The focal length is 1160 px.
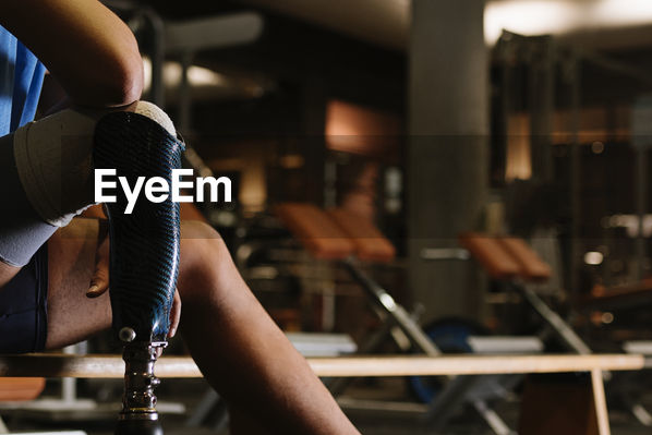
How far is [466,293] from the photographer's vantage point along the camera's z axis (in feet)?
19.6

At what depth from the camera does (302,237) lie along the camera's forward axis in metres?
4.35

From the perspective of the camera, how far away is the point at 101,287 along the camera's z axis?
3.96 ft

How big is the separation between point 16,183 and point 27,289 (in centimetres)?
23

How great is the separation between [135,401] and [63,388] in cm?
298

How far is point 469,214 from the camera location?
237 inches

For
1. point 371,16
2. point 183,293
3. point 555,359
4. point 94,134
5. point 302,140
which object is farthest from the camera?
point 302,140

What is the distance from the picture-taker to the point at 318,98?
33.6 ft

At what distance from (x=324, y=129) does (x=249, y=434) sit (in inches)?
334

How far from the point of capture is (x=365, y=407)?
4.64 meters

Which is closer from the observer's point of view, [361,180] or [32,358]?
[32,358]

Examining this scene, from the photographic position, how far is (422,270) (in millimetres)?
6084

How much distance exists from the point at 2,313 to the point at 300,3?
21.5 feet

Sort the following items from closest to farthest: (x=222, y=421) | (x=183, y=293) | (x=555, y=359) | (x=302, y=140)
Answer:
1. (x=183, y=293)
2. (x=555, y=359)
3. (x=222, y=421)
4. (x=302, y=140)

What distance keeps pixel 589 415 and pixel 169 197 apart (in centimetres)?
176

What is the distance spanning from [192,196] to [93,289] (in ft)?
0.54

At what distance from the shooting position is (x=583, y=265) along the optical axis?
6.31 metres

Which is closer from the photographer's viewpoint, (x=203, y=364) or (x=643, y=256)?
(x=203, y=364)

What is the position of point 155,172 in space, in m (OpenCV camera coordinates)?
(-0.16, -0.04, 1.11)

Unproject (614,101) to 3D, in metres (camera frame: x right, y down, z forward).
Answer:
(2.63, -1.06, 10.72)

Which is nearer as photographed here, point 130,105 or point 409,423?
point 130,105

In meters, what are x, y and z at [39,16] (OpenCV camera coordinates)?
(-0.26, -0.18, 1.05)

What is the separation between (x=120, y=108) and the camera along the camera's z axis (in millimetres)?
1119
